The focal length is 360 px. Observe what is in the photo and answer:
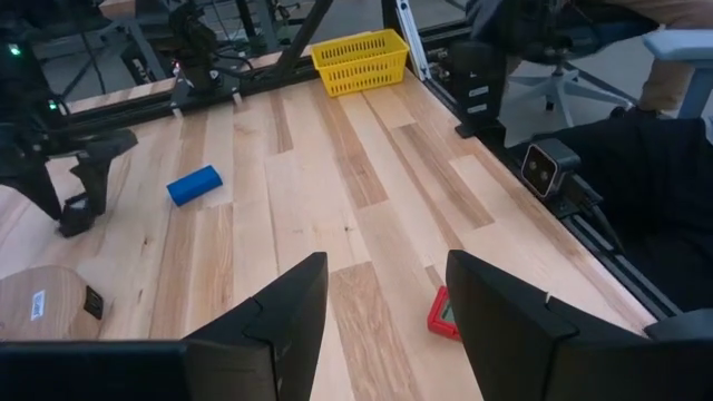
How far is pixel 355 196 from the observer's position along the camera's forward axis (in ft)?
1.375

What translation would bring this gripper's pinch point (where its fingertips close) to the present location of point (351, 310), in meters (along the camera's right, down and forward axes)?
(-0.016, 0.073, 0.203)

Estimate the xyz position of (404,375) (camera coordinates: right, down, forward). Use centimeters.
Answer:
(3.4, 12.7, 26.5)

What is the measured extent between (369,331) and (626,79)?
2.675m

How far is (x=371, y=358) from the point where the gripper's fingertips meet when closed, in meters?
0.196

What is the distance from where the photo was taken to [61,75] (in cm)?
334.5

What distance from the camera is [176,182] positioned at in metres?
0.460

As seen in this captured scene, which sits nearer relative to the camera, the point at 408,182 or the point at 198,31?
the point at 408,182

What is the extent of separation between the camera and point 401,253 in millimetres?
350

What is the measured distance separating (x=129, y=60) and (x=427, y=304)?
270.1 centimetres

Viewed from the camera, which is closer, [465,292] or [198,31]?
[465,292]

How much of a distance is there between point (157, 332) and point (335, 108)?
40.2cm

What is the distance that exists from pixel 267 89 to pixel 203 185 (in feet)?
0.946

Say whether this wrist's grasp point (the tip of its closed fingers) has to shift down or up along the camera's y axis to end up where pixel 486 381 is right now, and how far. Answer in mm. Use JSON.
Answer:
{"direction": "down", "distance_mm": 22}

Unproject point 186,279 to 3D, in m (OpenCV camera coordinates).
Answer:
(-0.174, 0.076, 0.362)

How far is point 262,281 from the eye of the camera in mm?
348

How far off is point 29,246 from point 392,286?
44.5 cm

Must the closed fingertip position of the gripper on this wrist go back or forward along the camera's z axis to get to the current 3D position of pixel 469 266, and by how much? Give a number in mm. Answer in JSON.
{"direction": "back", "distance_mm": 18}

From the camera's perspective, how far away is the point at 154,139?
595 millimetres

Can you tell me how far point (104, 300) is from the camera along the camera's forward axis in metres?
0.357

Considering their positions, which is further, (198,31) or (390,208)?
(198,31)

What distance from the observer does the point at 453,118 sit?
514 millimetres

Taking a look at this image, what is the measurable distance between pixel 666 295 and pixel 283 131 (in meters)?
0.484

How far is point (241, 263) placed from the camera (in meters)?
0.369

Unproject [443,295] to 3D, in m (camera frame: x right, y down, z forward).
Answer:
(0.070, 0.075, 0.295)

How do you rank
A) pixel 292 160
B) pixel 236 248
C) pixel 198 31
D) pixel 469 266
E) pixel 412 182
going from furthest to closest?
pixel 198 31 → pixel 292 160 → pixel 412 182 → pixel 236 248 → pixel 469 266

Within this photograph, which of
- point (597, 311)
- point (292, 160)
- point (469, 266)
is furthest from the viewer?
point (292, 160)
